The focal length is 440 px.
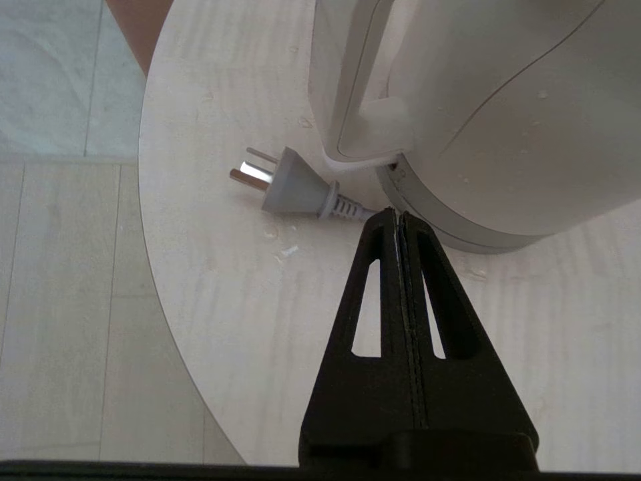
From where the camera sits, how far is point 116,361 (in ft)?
3.227

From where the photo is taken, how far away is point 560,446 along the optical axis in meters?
0.244

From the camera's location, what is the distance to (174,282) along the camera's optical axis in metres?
0.252

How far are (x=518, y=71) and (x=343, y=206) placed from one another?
134mm

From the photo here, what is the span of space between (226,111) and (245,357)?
14.9 cm

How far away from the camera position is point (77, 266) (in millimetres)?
1016

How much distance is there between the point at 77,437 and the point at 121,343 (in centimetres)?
20.6

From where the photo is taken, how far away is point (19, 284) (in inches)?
39.36

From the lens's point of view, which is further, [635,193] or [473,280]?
[473,280]

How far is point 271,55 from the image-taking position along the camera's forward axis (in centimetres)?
28.7

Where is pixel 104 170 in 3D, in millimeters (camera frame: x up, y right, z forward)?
(163, -501, 1065)

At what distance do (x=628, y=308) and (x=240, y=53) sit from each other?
0.996 ft

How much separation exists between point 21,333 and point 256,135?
962 mm

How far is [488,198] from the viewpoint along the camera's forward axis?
19.7cm

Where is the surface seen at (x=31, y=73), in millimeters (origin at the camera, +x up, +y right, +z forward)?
(397, -683, 1102)

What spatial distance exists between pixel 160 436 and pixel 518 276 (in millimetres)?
926

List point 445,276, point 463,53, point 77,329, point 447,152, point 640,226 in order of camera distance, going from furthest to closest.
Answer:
point 77,329, point 640,226, point 447,152, point 463,53, point 445,276

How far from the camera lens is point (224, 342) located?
0.809 ft

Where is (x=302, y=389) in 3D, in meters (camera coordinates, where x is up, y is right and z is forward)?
(-0.083, -0.010, 0.244)

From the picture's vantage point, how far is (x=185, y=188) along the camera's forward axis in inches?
10.39

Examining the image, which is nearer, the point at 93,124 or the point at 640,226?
the point at 640,226

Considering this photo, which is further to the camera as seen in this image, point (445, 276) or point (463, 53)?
point (463, 53)

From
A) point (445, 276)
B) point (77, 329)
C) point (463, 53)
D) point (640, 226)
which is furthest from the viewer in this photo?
point (77, 329)
